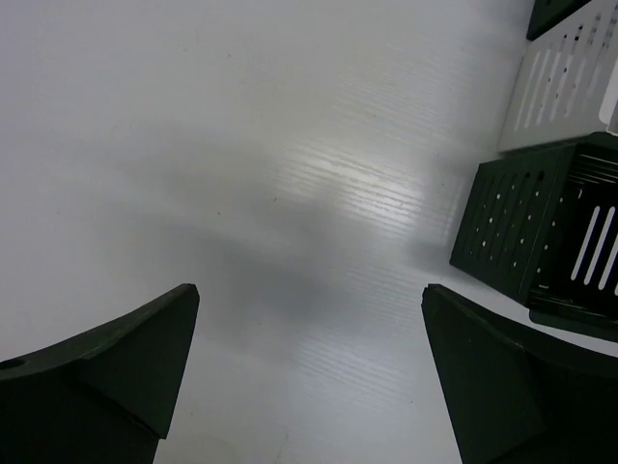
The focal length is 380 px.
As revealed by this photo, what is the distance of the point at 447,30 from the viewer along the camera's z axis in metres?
0.253

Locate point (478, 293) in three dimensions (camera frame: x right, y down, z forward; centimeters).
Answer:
(11.7, 4.1, 27.2)

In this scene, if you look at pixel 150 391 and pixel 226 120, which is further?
pixel 226 120

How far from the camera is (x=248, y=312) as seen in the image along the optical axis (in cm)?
27.7

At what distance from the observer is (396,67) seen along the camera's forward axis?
0.256 metres

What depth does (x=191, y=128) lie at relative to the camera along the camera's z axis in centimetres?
26.3

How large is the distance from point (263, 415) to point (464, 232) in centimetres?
19.9

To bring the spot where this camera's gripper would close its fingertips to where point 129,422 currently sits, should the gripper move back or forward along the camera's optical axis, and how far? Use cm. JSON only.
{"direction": "back", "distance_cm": 5.5}

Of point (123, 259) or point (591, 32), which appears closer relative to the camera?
point (591, 32)

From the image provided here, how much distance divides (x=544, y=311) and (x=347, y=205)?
0.141m

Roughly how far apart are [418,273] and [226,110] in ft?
0.578

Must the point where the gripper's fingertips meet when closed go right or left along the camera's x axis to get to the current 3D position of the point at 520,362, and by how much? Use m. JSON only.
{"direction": "right", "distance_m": 0.046}

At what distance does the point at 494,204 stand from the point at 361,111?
0.107 meters

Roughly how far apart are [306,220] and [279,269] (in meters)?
0.040

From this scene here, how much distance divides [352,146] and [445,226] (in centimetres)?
8.6

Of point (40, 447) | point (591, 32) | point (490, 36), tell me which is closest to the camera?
point (40, 447)

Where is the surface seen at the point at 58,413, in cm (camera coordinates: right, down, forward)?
(-4.7, 3.2, 6.8)

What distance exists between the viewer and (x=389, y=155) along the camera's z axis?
263mm

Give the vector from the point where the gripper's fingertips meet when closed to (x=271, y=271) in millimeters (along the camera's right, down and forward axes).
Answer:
(-29, 3, 124)

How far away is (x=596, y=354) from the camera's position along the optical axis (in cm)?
7.9

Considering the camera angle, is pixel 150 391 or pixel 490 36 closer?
pixel 150 391

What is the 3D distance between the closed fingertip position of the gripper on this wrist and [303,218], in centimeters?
12.5

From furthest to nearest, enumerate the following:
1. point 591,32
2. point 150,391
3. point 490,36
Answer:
point 490,36 → point 591,32 → point 150,391

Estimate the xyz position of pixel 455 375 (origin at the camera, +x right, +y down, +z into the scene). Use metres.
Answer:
(0.043, 0.043, 0.116)

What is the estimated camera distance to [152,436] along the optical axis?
0.351ft

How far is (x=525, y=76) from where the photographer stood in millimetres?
243

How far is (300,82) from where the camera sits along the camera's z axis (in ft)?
0.849
